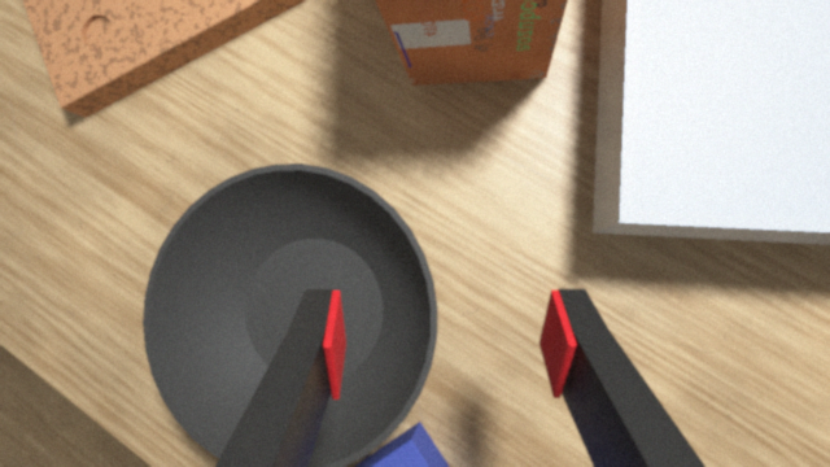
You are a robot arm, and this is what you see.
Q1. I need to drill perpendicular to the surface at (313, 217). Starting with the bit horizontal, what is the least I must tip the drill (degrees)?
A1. 46

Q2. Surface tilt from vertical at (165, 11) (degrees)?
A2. 90

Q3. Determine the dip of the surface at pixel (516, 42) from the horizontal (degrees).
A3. 90

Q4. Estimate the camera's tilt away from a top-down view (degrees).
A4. 10

